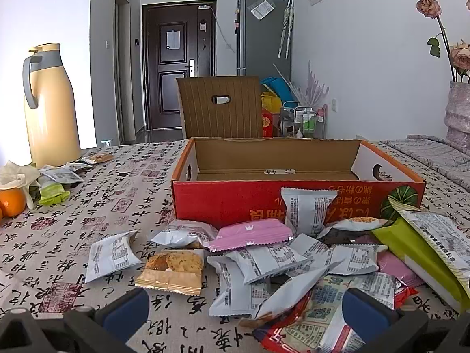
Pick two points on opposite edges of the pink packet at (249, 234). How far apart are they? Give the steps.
Actual size ~ 8.9 cm
Edge pixels: (202, 242), (289, 228)
Apparent size = sqrt((289 - 202)**2 + (242 - 228)**2) = 88 px
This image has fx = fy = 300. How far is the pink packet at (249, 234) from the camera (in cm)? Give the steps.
Distance = focal length * actual size / apparent size = 300 * 8.9 / 88 = 30.3 cm
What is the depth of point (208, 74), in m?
4.435
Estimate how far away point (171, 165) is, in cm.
61.0
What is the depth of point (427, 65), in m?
0.979
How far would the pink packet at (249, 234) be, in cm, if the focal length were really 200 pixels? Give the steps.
Distance = focal length * actual size / apparent size = 200 * 8.9 / 88 = 20.2 cm
